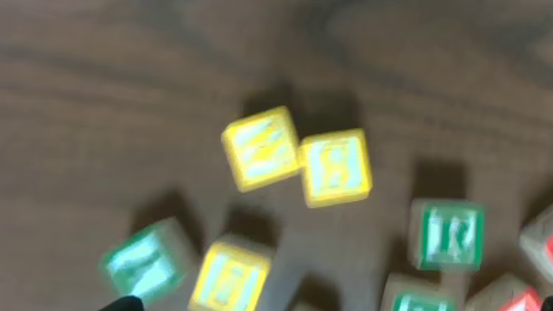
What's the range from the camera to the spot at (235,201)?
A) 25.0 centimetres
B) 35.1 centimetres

A)

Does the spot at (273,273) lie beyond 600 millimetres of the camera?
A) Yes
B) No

B)

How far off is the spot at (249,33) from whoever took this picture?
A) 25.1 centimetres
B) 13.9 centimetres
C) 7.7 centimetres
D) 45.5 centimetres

A)

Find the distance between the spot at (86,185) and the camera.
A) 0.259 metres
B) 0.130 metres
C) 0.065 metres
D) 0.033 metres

A)

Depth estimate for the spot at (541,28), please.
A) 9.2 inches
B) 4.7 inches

A)

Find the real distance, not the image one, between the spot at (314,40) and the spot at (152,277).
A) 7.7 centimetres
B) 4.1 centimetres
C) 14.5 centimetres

C)

